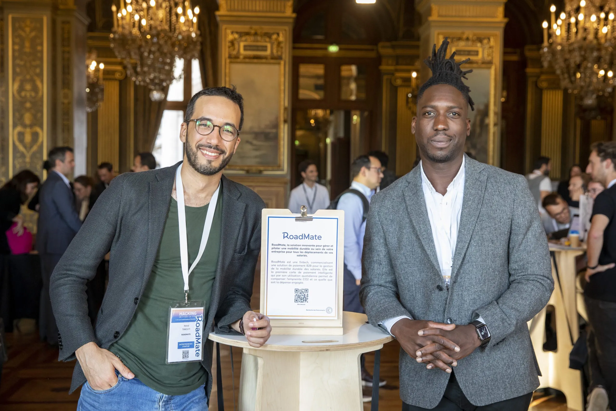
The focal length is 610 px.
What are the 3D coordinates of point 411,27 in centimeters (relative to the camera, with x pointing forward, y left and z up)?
(1384, -236, 405)

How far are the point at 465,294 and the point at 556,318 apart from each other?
2823 millimetres

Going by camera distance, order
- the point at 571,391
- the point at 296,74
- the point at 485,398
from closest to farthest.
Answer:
the point at 485,398 < the point at 571,391 < the point at 296,74

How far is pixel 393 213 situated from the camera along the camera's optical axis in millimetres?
2082

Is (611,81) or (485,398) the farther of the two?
(611,81)

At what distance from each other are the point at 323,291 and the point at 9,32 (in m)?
7.70

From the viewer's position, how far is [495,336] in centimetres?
184

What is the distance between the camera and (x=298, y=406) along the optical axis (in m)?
2.13

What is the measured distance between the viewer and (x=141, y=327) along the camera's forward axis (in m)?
1.99

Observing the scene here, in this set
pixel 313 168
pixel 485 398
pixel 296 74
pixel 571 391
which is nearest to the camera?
pixel 485 398

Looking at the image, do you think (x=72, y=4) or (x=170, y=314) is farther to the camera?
(x=72, y=4)

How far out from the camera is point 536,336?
4.43m

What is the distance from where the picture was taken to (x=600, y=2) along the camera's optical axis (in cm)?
872

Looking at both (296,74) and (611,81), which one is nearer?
(611,81)

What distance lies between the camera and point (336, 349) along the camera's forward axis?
6.47 feet

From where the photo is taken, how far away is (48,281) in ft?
19.4

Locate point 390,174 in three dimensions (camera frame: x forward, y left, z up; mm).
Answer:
(5676, -771, 285)

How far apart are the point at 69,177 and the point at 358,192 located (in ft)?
17.7

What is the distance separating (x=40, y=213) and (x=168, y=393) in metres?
4.18

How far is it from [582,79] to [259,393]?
9.02 m

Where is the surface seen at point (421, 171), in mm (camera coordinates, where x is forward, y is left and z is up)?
(2111, -393, 119)

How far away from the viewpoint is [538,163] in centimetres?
842

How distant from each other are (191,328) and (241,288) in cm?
29
